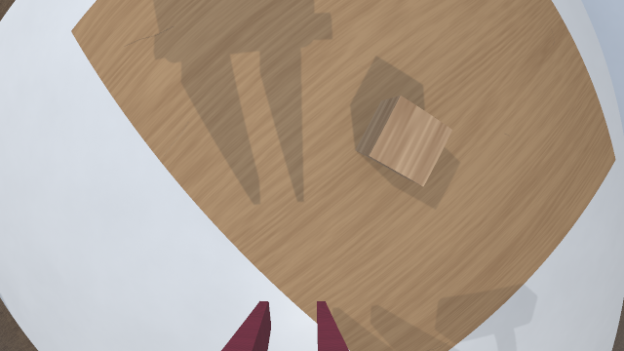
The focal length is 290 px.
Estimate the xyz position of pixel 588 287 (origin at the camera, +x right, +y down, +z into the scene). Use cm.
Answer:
(33.3, 13.5, 21.3)

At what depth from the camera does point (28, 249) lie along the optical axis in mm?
170

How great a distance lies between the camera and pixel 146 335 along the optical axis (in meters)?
0.188

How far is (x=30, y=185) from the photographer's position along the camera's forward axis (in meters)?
0.162

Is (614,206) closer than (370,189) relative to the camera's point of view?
No

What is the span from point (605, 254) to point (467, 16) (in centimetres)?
32.7

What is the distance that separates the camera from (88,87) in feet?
0.505

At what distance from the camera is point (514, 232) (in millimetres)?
188

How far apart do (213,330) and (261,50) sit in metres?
0.200

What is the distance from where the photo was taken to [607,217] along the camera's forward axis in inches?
7.82

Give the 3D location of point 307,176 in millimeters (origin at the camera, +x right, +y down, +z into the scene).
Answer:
(-3, 1, 172)

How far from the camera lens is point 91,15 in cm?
14.4

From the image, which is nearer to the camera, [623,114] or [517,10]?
[517,10]

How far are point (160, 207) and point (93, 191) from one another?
5.9 centimetres

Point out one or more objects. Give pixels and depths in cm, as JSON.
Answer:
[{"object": "cube", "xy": [405, 138], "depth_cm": 13.7}]

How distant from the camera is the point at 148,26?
0.150 m

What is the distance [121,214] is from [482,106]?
10.29 inches

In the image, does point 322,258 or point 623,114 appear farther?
point 623,114
